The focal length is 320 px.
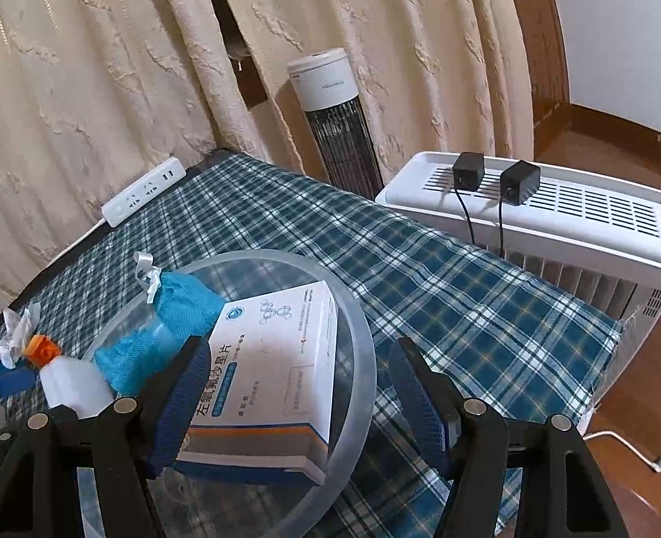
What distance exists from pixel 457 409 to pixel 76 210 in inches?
27.35

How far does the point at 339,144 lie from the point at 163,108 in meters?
0.361

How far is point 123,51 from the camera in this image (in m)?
0.378

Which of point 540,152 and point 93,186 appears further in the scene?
point 540,152

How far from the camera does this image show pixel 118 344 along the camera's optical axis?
185 mm

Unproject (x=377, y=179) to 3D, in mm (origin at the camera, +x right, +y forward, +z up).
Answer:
(106, 699, 199)

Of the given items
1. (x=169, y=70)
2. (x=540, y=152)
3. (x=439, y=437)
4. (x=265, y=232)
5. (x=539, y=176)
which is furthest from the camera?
(x=540, y=152)

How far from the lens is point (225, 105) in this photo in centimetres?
51.4

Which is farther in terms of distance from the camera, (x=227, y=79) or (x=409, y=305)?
(x=227, y=79)

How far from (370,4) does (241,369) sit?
808mm

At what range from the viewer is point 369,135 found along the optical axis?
0.637 m

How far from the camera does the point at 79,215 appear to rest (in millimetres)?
500

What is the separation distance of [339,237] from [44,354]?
34.9 centimetres

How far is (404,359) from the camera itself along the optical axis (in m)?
0.099

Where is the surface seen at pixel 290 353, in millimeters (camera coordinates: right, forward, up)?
(-17, 134, -36)

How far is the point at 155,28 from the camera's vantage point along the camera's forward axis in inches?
16.36

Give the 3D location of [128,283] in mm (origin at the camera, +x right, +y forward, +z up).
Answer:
(-236, 328, -20)

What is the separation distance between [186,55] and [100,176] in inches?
11.39

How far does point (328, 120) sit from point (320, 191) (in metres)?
0.319

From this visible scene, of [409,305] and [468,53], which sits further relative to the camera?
[468,53]

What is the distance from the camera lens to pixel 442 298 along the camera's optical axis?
187mm

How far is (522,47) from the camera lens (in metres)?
0.763

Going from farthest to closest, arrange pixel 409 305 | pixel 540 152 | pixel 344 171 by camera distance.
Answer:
pixel 540 152, pixel 344 171, pixel 409 305
